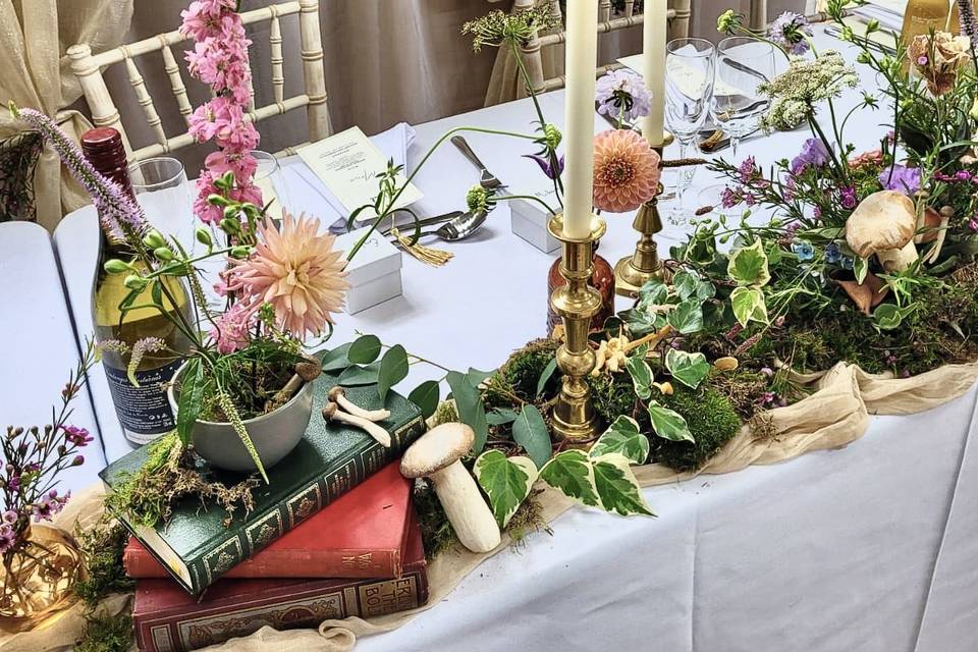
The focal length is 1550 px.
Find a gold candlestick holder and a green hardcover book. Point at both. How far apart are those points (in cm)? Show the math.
Gold candlestick holder: at (576, 333), depth: about 119.8 cm
Green hardcover book: at (282, 493), depth: about 109.7 cm
Difference across the image: about 24.2 cm
Depth difference = 119.8 - 109.7 = 10.1 cm
Distance = sqrt(difference across the image^2 + depth difference^2) = sqrt(24.2^2 + 10.1^2) = 26.2 cm
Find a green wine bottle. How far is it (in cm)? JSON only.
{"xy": [133, 323], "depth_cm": 131.1}
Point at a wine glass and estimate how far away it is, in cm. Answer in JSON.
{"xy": [688, 104], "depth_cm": 163.9}
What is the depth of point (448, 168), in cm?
182.0
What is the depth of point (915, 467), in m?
1.34
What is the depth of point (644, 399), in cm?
122.9
